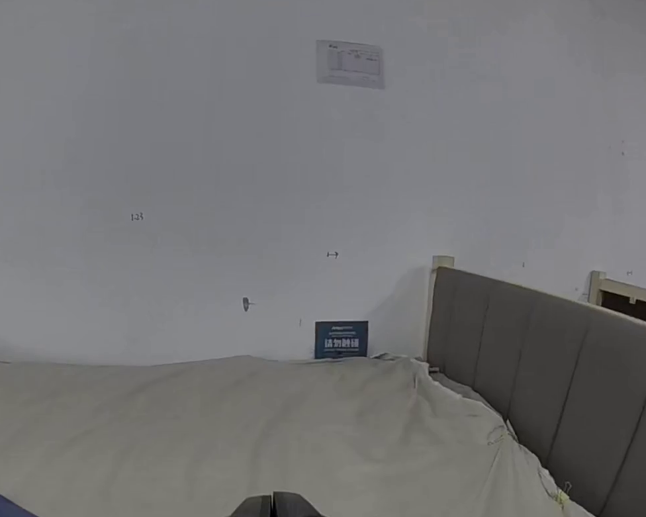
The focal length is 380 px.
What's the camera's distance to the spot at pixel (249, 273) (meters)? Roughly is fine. 1.14
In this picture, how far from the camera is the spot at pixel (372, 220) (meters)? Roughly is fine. 1.20
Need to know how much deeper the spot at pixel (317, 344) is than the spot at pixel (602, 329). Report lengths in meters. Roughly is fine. 0.71
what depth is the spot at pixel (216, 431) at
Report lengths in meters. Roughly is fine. 0.66
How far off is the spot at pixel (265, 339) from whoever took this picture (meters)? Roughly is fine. 1.16
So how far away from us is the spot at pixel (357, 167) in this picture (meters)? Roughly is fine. 1.18
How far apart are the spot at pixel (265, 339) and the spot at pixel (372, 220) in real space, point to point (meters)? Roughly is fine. 0.51
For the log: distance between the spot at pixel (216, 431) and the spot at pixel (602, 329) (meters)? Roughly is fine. 0.72
